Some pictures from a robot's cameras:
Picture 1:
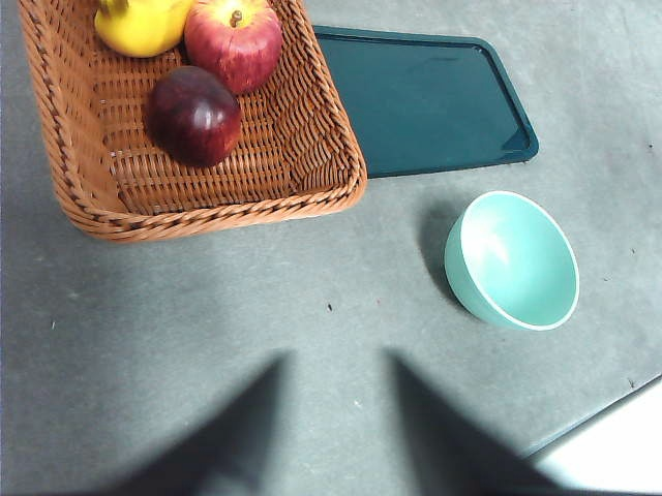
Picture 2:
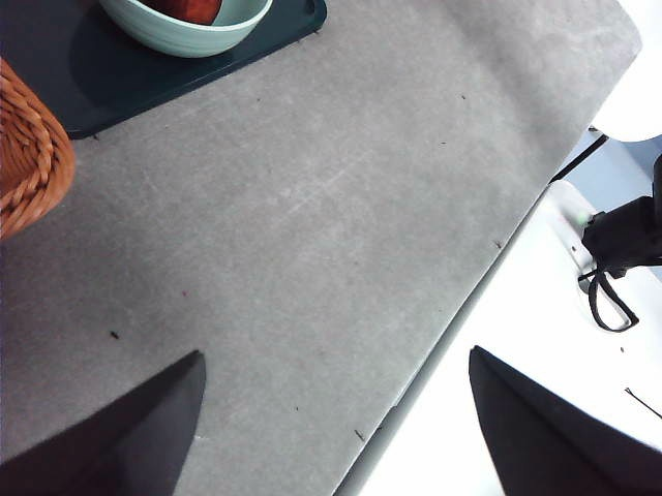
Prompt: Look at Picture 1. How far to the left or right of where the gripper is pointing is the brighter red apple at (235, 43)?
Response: 3 inches to the left

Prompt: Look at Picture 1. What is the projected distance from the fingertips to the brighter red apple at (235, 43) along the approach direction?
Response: 10 inches

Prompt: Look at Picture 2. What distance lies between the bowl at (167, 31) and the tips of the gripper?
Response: 10 inches

